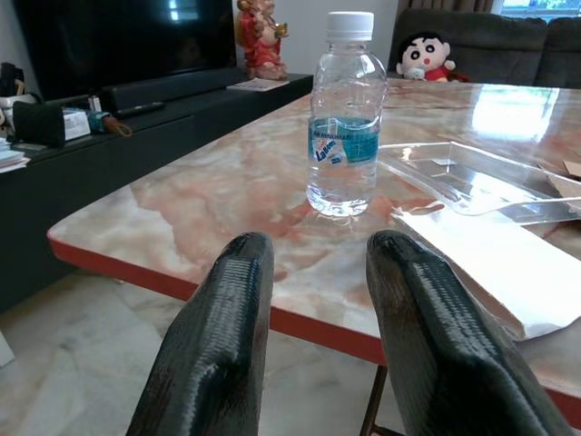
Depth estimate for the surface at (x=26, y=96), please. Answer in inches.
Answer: I'd estimate 44.8 in.
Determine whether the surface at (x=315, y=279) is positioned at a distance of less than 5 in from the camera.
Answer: No.
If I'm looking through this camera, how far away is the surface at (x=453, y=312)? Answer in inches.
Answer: Looks like 2.4 in.
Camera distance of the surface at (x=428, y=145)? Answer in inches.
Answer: That's 15.6 in.
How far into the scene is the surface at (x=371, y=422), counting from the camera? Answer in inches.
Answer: It's roughly 26.7 in from the lens.
